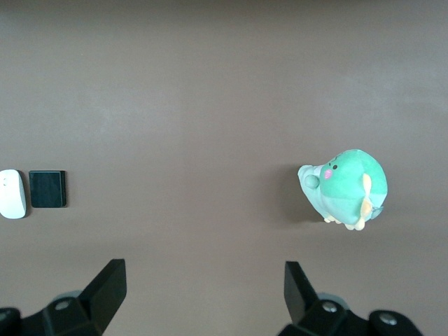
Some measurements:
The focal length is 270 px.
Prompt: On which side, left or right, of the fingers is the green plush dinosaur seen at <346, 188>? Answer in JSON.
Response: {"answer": "right"}

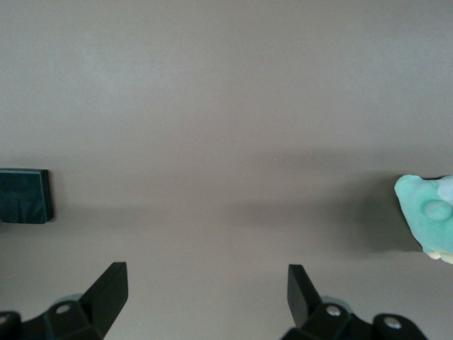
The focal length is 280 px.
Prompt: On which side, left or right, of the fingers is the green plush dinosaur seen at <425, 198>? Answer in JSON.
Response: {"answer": "right"}

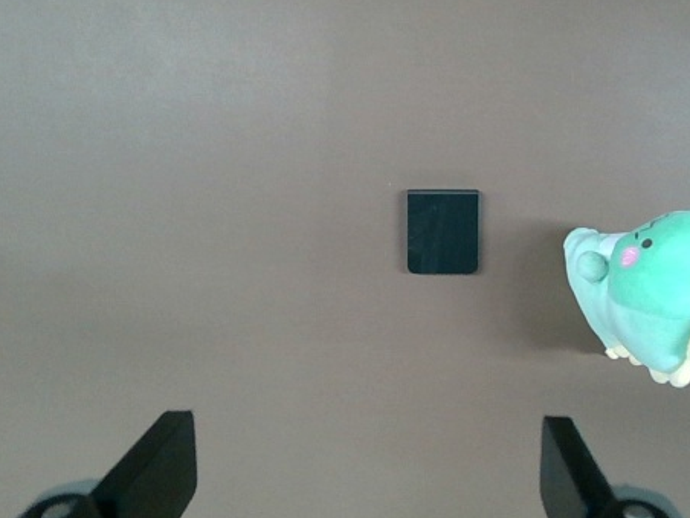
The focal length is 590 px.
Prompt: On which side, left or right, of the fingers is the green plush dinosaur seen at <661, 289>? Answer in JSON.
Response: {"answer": "right"}

